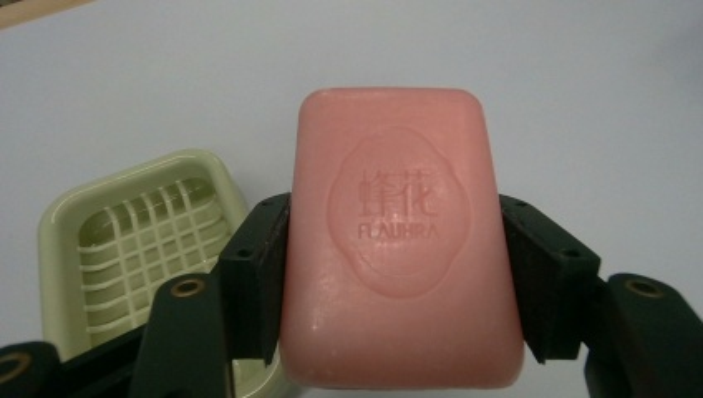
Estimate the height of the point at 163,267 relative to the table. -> 0.016m
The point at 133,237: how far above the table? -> 0.015m
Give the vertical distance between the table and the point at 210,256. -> 0.016m
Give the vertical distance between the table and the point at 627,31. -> 0.000m
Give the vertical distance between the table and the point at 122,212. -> 0.017m
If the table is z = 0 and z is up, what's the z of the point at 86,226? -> 0.019m
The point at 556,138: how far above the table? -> 0.000m
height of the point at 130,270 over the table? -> 0.016m
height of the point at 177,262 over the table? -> 0.015m
